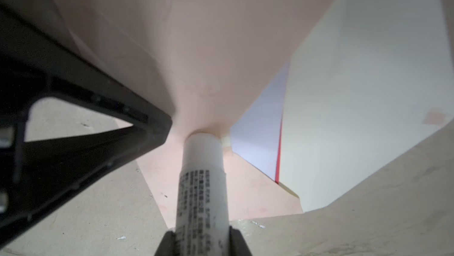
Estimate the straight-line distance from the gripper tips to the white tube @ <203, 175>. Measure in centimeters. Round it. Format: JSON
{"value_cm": 3}
